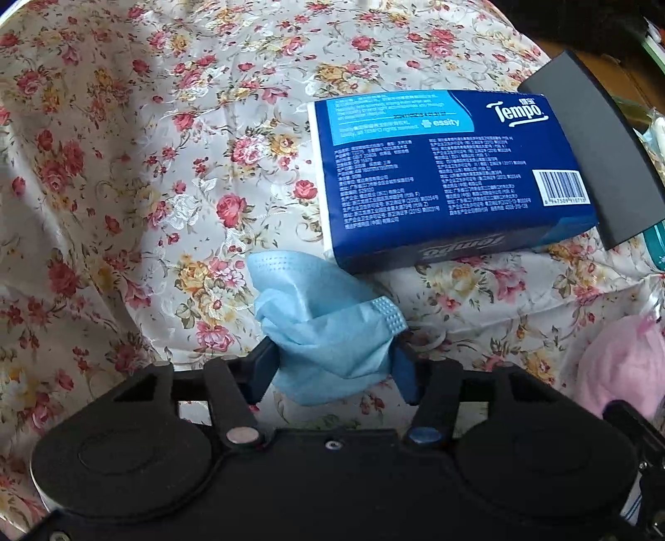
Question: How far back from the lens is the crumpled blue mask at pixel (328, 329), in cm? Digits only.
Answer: 13.0

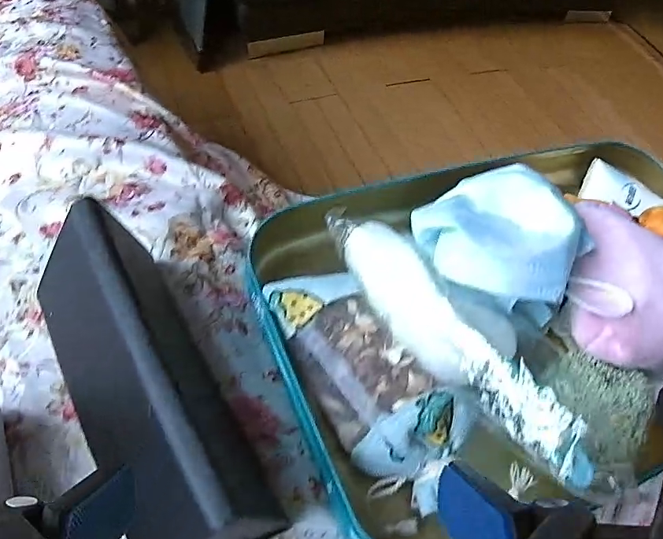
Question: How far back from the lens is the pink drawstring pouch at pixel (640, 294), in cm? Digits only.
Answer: 23.4

